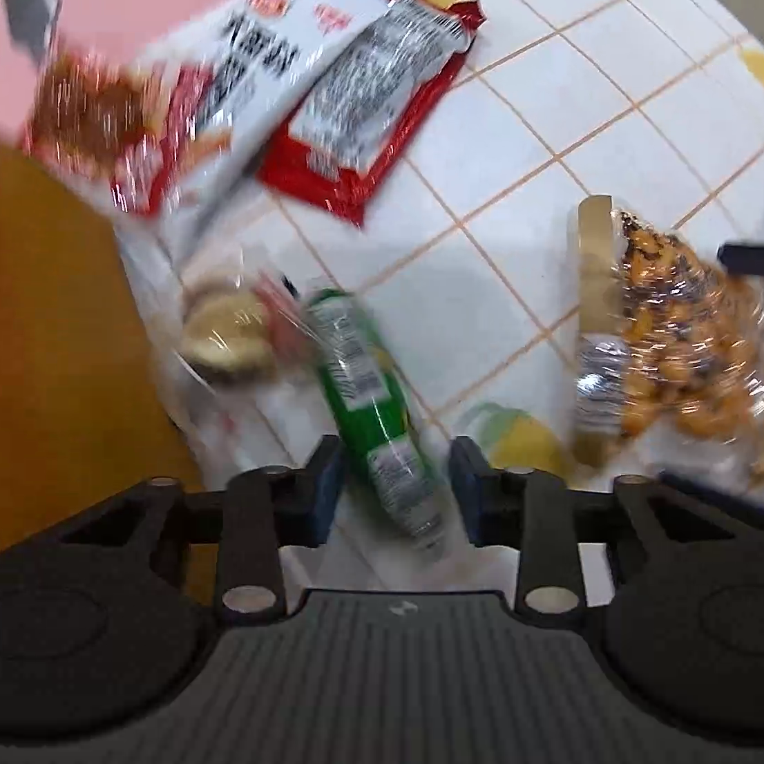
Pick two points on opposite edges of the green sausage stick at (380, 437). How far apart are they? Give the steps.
Physical size ≈ 8.4 cm
Opposite edges: (325, 289), (421, 546)
Size in pixels = √((421 - 325)² + (546 - 289)²) = 274 px
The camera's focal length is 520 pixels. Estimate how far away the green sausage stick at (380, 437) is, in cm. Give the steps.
Depth = focal length × physical size / size in pixels = 520 × 8.4 / 274 = 15.9 cm
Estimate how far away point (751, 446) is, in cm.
14.6
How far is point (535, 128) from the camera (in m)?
0.176
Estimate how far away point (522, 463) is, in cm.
15.7
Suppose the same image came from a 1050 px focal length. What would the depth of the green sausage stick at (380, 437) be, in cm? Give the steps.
Depth = focal length × physical size / size in pixels = 1050 × 8.4 / 274 = 32.2 cm
